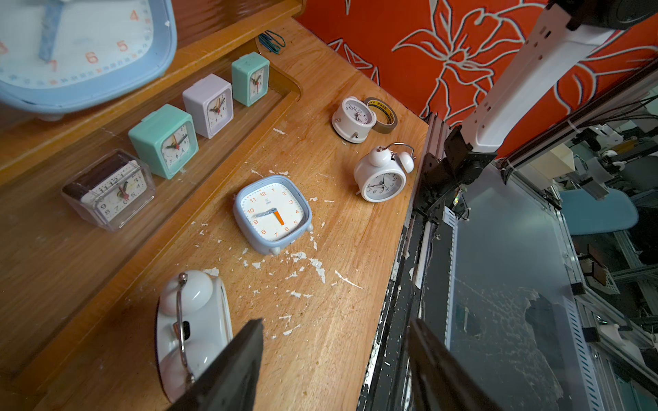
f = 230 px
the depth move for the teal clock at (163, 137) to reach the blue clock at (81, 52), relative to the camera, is closer
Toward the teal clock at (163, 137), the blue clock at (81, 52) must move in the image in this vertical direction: down.
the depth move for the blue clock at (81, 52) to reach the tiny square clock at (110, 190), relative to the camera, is farther
